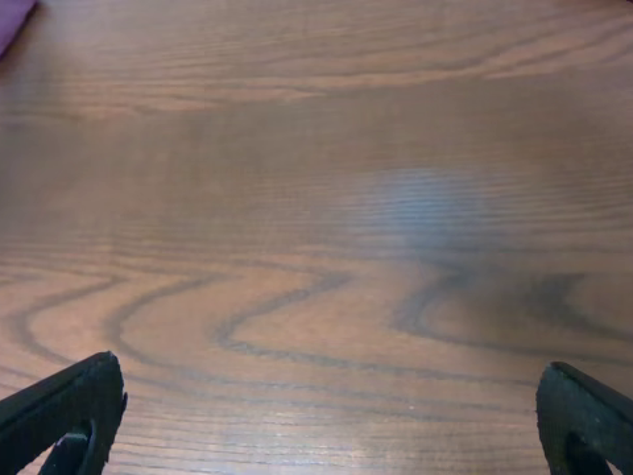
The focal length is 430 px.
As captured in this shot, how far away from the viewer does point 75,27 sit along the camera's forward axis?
540mm

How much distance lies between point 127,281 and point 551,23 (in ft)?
1.430

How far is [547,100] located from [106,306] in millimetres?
402

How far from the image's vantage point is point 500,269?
0.296 m

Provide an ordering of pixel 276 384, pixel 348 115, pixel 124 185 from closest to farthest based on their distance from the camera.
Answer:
pixel 276 384 < pixel 348 115 < pixel 124 185

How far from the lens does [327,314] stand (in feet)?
1.024

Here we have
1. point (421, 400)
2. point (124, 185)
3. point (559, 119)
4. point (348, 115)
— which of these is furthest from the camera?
point (124, 185)

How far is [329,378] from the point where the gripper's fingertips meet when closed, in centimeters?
20.8

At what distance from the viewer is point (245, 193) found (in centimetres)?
37.3

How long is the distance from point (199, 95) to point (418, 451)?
374 millimetres

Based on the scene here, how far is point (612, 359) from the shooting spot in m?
0.258

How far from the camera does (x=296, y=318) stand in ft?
1.038

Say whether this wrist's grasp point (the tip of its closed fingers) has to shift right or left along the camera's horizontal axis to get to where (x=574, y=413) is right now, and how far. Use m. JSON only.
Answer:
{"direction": "right", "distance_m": 0.047}

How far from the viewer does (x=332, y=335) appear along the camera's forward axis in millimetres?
305

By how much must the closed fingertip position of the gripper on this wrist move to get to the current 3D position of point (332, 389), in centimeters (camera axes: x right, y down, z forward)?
(0.9, 6.9, 19.5)

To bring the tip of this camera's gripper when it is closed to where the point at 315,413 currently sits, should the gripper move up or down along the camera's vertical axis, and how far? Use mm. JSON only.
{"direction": "down", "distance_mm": 83}

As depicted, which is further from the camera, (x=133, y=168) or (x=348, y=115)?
(x=133, y=168)

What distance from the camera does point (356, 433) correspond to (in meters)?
0.275

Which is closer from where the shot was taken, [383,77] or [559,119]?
[559,119]

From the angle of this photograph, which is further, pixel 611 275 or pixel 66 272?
pixel 66 272

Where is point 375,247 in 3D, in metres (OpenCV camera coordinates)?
(0.045, 0.008, 0.325)

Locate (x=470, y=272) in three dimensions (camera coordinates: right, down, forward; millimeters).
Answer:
(109, 25, 300)

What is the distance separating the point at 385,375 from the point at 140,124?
343 millimetres

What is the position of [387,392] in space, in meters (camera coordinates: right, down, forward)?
(0.047, 0.102, 0.281)

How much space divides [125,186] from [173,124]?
0.077 metres

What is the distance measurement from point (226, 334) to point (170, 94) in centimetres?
26.7

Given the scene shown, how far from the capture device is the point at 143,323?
344 millimetres
